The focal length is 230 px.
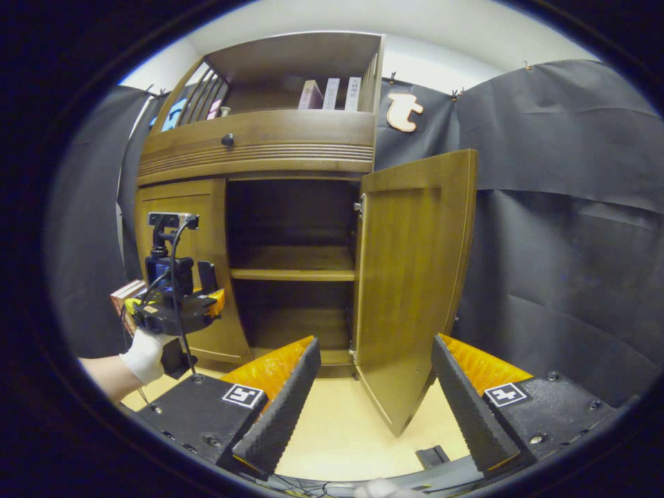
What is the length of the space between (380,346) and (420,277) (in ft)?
0.651

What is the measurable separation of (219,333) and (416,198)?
553 mm

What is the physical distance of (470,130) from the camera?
80.6cm

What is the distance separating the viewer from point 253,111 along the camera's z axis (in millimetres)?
677

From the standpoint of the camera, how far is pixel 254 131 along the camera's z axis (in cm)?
36.6

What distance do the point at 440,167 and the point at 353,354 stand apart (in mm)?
532

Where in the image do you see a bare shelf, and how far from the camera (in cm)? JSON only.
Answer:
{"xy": [292, 271], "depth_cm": 47.7}

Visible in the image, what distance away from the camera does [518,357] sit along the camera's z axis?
0.498 meters

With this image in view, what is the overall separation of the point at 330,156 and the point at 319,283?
22.68 inches

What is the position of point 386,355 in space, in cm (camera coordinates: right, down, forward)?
(7.8, 18.6, 29.6)

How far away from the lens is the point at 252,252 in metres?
0.621

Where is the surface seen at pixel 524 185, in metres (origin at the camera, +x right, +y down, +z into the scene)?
(0.660, -0.272, 0.523)

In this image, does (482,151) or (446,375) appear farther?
(482,151)

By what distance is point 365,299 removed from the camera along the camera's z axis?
0.402 metres

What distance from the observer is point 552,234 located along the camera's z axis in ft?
1.449

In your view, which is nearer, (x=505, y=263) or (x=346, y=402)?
(x=346, y=402)

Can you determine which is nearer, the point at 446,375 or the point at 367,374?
the point at 446,375

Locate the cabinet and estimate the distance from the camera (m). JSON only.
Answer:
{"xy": [261, 207], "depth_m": 0.753}

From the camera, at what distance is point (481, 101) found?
2.191ft
